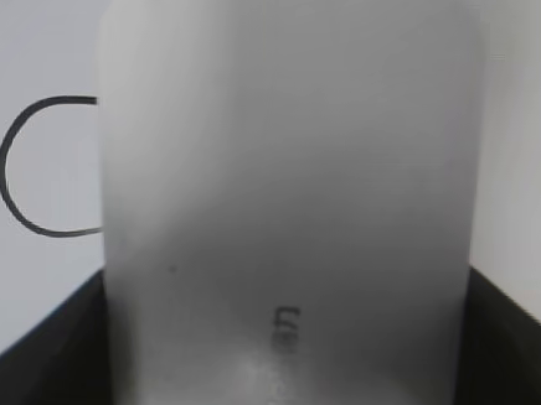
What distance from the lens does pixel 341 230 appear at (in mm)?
97

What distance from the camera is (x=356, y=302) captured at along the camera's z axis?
10.0 centimetres

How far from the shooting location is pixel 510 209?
0.261 metres

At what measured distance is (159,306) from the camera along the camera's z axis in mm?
101

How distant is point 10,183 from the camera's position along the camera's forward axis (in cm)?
26.6

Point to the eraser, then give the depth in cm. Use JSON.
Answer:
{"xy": [286, 226], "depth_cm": 9.7}

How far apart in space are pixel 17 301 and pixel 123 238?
20.1 centimetres

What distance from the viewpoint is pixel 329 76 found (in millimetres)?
92

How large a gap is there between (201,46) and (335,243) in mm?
37

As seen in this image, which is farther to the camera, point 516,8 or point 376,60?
point 516,8

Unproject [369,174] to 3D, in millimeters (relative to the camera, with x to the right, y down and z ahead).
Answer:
(16, -5, 95)

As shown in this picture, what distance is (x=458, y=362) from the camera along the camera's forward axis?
10.6 cm

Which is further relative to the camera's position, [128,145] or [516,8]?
[516,8]

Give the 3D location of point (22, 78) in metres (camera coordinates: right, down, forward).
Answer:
(-0.104, -0.052, 0.258)

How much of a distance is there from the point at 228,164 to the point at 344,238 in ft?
0.072

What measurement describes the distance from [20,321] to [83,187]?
68 mm

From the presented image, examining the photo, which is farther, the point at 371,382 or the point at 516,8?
the point at 516,8

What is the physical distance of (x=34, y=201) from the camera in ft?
0.877
